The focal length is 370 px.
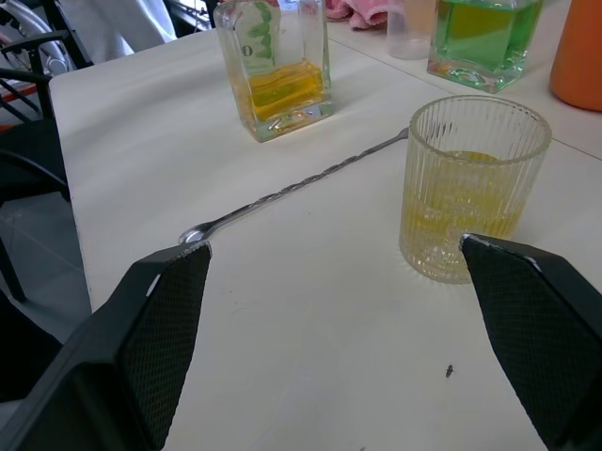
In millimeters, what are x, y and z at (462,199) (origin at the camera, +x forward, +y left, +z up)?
(187, -82, 12)

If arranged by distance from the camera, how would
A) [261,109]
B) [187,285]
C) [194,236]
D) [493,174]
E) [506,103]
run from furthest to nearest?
[261,109], [194,236], [506,103], [493,174], [187,285]

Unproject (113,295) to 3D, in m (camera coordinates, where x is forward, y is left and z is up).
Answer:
(0.067, 0.034, -0.013)

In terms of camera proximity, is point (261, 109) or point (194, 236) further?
point (261, 109)

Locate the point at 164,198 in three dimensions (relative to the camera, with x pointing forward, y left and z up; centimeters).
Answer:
(31.8, 11.8, 2.1)

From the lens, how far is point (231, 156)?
1.170 feet

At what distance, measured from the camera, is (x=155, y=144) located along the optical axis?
385 mm

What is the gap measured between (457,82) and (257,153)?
0.806 ft

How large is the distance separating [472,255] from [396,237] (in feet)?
0.539

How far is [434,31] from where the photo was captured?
409mm

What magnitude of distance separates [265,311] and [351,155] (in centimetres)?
17.3

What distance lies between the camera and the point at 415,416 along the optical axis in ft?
0.580

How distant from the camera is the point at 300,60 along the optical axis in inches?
13.27

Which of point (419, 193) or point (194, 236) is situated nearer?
point (419, 193)

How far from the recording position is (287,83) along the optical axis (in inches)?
13.61

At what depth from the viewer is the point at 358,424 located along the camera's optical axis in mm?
178

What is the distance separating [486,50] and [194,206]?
0.333m

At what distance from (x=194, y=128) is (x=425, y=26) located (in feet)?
0.990

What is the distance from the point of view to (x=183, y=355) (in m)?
0.081

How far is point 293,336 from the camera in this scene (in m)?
0.214

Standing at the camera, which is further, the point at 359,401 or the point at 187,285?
the point at 359,401

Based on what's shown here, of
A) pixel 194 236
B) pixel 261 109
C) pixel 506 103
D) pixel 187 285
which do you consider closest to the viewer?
pixel 187 285

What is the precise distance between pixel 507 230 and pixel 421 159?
6.4cm
